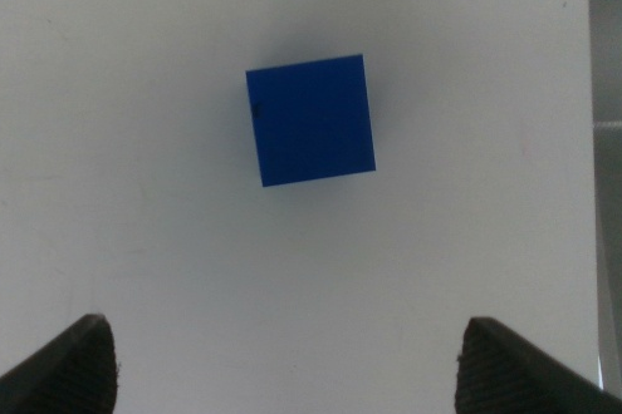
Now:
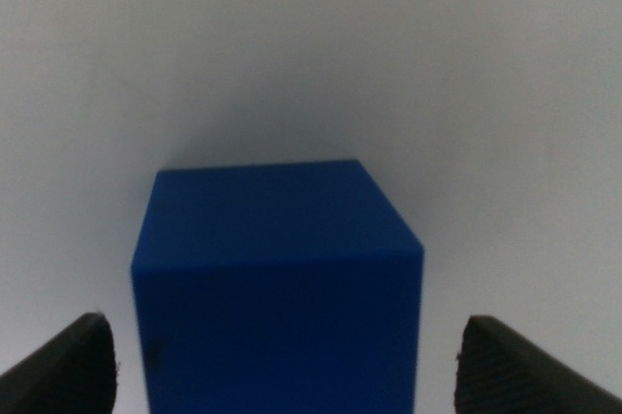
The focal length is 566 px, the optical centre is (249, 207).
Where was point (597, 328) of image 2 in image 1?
[501, 165]
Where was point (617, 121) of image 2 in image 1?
[477, 44]
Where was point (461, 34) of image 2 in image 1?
[386, 9]
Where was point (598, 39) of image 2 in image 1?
[455, 4]
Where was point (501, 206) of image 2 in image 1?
[427, 95]
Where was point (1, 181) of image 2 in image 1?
[171, 104]
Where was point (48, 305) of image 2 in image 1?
[193, 172]
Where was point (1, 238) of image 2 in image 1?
[170, 135]
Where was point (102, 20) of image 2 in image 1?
[217, 21]
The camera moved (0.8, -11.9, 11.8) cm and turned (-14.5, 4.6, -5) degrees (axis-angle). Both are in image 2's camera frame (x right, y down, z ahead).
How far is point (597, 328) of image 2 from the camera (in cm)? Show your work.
Match in image 1: (501, 165)
Lens distortion: small
With the camera's turn undone = (501, 165) rotated by (14.5, -4.6, 5) degrees = (468, 40)
Parallax in y = 40 - 328 = -288 px
Pixels from centre = 40 - 207 = -167 px
Depth = (focal length · move down - pixels from centre · move ahead) / parallax = (566 · (-11.9) - (-167) · 11.8) / (-288) = (-6735.4 - (-1970.6)) / (-288) = -4764.8 / (-288) = 16.5 cm
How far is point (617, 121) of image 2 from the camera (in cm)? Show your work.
Match in image 1: (477, 44)
Lens distortion: small
With the camera's turn undone = (477, 44) rotated by (14.5, -4.6, 5) degrees = (468, -97)
Parallax in y = -97 - 121 = -218 px
Pixels from centre = -97 - 207 = -304 px
Depth = (focal length · move down - pixels from centre · move ahead) / parallax = (566 · (-11.9) - (-304) · 11.8) / (-218) = (-6735.4 - (-3587.2)) / (-218) = -3148.2 / (-218) = 14.4 cm
